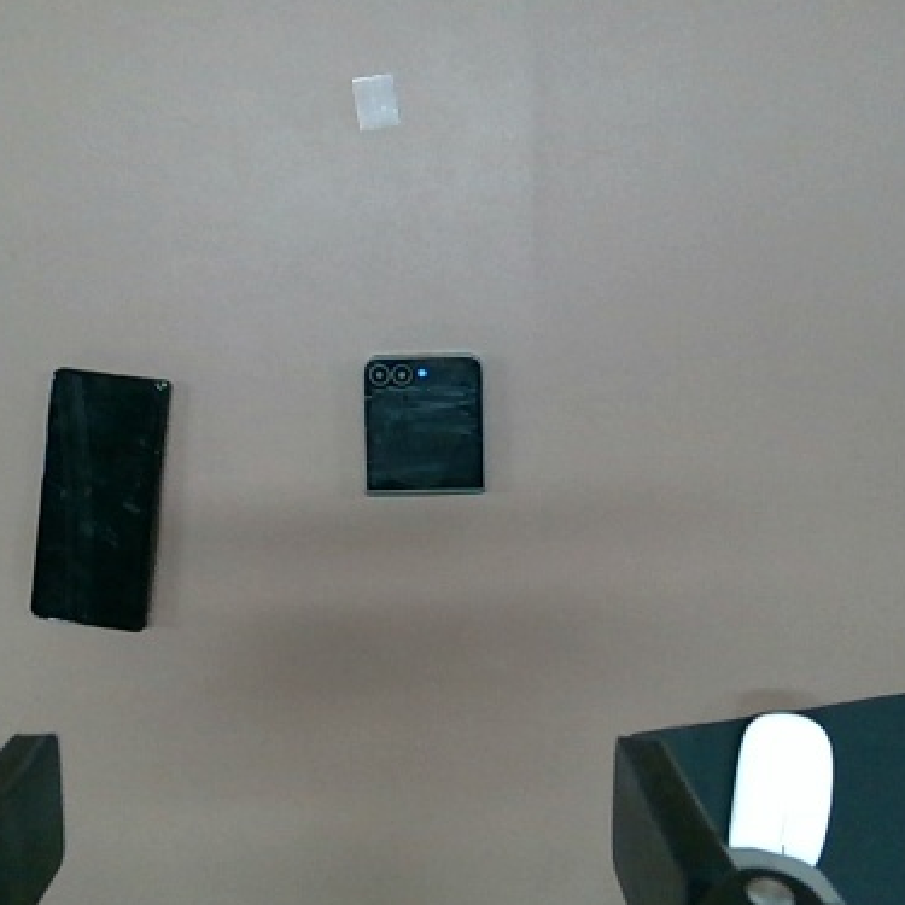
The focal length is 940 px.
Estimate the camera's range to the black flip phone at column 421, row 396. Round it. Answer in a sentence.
From where the picture was taken, the black flip phone at column 421, row 396 is about 22 inches away.
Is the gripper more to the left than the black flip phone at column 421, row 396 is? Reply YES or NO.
YES.
